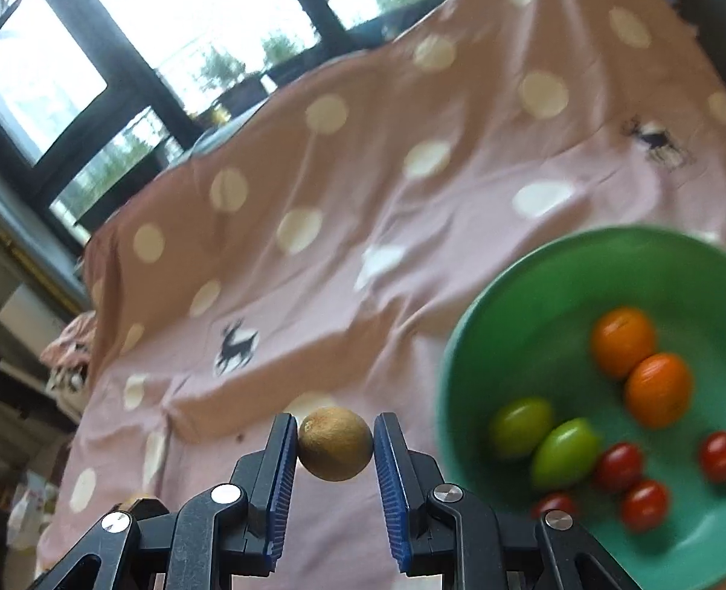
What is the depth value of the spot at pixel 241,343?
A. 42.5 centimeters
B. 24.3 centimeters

A.

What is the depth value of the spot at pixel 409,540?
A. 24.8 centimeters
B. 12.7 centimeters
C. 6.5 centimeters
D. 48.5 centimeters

C.

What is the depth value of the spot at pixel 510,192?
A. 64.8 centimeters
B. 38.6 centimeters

B.

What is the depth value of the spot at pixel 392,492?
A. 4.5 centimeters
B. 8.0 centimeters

B.

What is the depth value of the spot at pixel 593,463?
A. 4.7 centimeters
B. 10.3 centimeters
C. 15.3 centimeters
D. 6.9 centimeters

C.

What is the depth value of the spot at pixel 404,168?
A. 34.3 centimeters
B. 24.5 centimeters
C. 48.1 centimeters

C.

